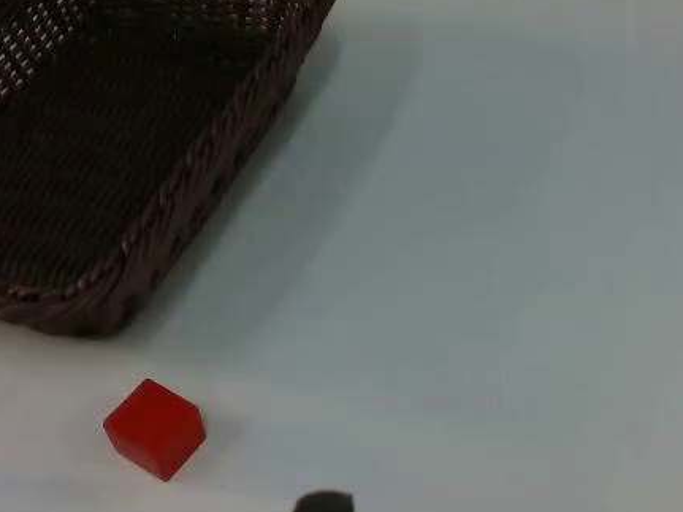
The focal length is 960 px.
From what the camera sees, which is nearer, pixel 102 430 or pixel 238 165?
pixel 102 430

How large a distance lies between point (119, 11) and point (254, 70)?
17.1cm

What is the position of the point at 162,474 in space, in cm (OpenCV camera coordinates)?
(-7.8, 9.6, 42.4)

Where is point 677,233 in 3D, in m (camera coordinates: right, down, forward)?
(0.182, -0.012, 0.516)

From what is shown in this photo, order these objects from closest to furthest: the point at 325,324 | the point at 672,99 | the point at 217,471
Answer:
the point at 217,471, the point at 325,324, the point at 672,99

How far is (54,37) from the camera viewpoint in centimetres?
62.1

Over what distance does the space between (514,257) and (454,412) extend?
105 millimetres

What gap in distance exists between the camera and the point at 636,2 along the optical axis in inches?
26.21

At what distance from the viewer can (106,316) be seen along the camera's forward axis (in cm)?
45.6

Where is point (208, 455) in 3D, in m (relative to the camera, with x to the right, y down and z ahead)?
(-0.060, 0.090, 0.437)

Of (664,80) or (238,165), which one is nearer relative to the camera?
(238,165)

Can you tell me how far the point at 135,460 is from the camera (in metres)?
0.431

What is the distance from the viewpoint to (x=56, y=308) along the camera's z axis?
434 millimetres

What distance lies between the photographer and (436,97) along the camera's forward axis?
60.5 cm

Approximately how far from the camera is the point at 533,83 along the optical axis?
60.9 cm

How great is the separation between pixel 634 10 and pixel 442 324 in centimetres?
30.7

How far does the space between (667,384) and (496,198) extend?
147mm

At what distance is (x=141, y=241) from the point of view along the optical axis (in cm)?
45.1

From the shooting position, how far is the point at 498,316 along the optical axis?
483mm

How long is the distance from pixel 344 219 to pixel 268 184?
0.052 meters

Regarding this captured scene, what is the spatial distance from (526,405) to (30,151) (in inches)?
12.62

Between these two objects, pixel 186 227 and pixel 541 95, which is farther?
pixel 541 95

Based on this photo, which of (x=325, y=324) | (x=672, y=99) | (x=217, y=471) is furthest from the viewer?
(x=672, y=99)
